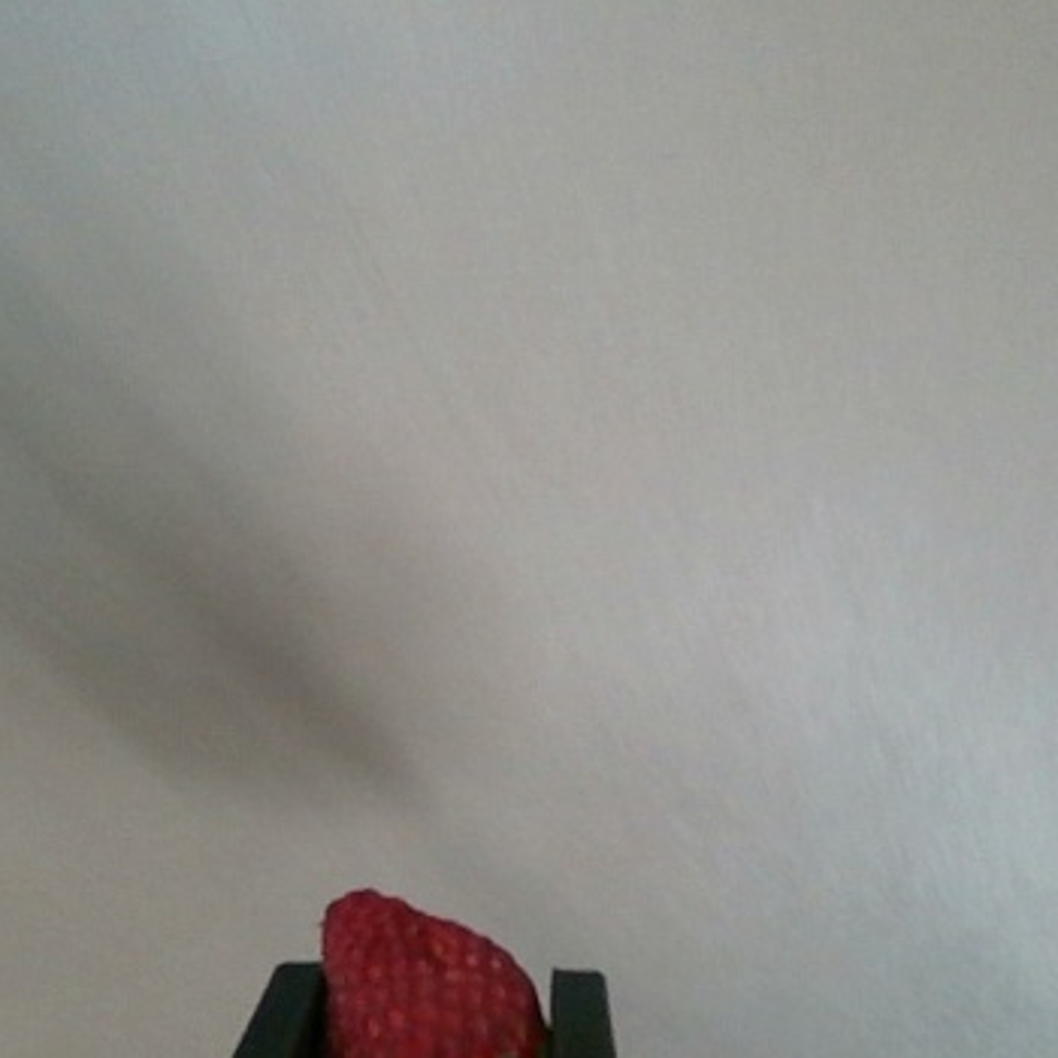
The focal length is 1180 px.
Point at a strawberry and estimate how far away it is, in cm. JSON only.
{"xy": [436, 1035], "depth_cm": 13.7}
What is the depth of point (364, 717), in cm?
22.5
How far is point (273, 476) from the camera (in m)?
0.214
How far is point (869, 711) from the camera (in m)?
0.229
